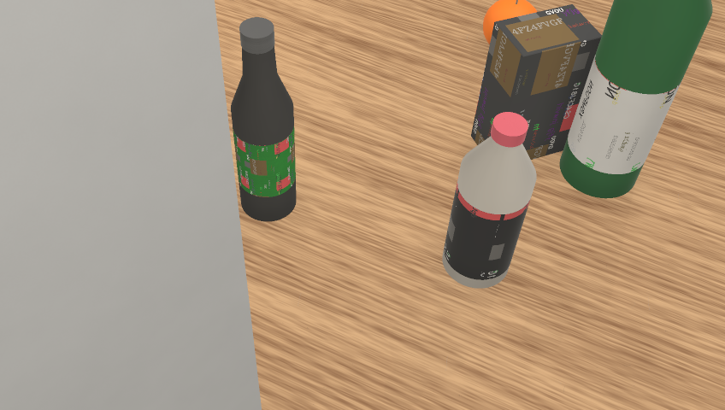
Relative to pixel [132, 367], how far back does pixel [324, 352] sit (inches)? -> 11.4 in
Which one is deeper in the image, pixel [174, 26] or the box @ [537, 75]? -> the box @ [537, 75]
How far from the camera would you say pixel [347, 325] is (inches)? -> 30.3 in
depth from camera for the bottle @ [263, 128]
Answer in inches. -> 29.3 in
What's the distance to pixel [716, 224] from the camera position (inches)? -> 34.5 in
